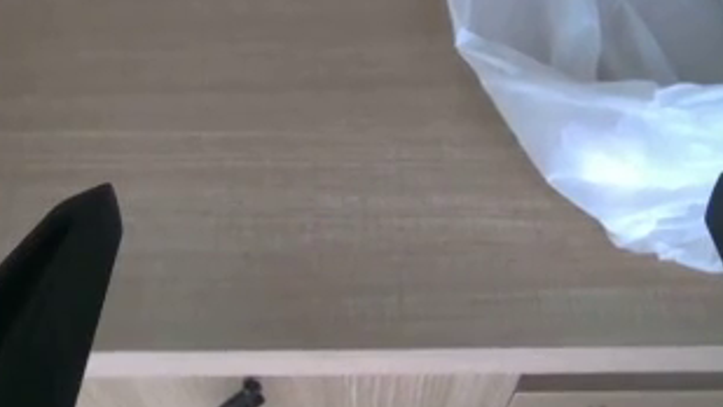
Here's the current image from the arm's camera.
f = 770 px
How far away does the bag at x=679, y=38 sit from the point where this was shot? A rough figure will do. roughly 18 inches
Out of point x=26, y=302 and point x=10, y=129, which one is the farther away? point x=10, y=129
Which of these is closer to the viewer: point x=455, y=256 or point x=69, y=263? point x=69, y=263
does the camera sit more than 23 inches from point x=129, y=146 nope
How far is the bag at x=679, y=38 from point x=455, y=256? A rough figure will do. roughly 8 inches
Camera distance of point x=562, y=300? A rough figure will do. roughly 14 inches
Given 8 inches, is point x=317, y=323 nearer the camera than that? nope
